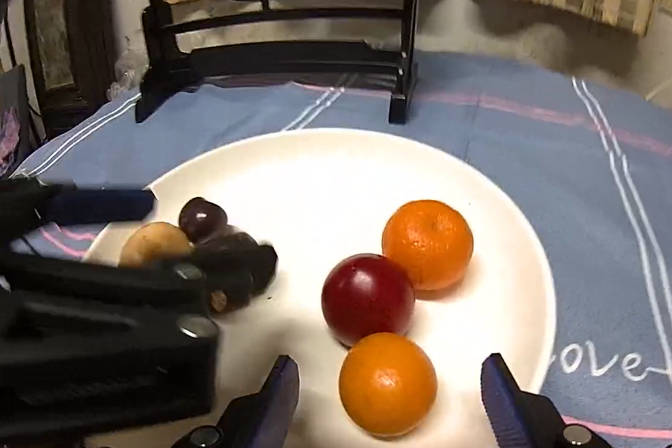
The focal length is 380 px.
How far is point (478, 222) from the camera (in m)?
0.21
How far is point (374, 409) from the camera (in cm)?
12.5
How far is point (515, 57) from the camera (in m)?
0.88
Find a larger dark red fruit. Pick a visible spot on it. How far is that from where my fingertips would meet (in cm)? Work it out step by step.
Where the fingertips would meet: at (395, 369), depth ≈ 12.9 cm
Larger dark red fruit: at (367, 296), depth ≈ 15.0 cm
Ahead = object depth - fingertip depth = 15.0 - 12.9 = 2.1 cm
Right of the fingertips ≈ -1.1 cm
Down from the fingertips ≈ -2.4 cm
Distance = √(ahead² + right² + down²) = √(2.1² + (-1.1)² + (-2.4)²) = 3.4 cm
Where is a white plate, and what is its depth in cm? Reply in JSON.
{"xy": [320, 193], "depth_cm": 24.6}
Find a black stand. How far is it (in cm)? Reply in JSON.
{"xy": [173, 69], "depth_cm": 40.7}
